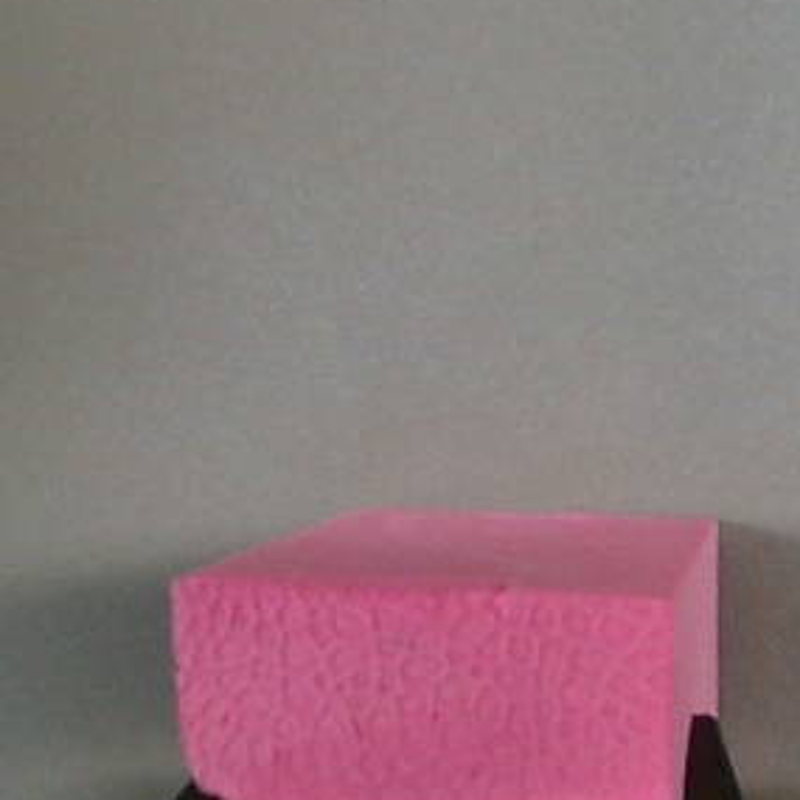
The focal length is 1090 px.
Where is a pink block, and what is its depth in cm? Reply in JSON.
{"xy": [436, 705], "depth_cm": 11.6}
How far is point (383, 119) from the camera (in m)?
0.185
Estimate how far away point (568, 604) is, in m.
0.113
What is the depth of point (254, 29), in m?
0.190
